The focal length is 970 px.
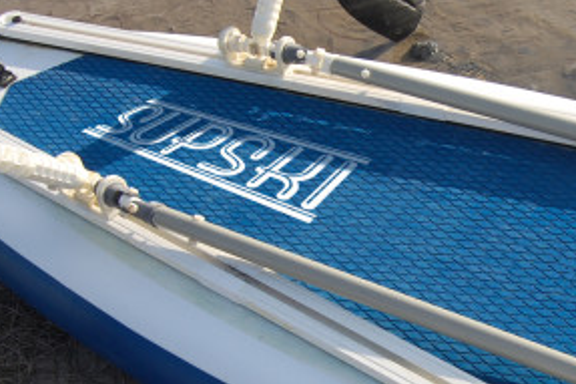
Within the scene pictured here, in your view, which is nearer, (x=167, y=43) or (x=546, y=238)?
(x=546, y=238)

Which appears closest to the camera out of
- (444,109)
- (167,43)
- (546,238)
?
(546,238)

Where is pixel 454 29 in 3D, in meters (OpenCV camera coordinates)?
(0.89, -0.86, 5.18)

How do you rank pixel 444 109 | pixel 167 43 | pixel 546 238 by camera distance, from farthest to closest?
pixel 167 43
pixel 444 109
pixel 546 238

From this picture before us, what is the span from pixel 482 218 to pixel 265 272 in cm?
72

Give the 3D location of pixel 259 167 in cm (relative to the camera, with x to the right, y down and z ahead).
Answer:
(-9, -8, 344)

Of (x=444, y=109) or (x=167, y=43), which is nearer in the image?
(x=444, y=109)

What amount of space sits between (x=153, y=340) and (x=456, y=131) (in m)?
1.30

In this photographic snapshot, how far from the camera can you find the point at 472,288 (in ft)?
9.33

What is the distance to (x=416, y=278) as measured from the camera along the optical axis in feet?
9.55

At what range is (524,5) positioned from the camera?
529 centimetres

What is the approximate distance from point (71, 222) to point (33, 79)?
935mm

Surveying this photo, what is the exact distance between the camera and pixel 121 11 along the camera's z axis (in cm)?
571

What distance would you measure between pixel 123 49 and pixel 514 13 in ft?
7.31

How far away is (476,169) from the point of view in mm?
3278

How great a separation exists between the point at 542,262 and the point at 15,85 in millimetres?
2247

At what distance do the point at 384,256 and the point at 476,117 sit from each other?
0.75 meters

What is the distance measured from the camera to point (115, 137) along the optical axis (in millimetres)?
3699

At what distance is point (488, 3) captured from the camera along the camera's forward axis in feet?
17.5

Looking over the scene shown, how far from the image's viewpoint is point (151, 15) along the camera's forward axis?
563 centimetres

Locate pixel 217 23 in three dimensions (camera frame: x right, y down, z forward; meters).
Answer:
(-0.36, -0.90, 5.49)

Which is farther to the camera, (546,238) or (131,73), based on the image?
(131,73)

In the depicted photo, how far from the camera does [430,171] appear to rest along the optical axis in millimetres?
3301
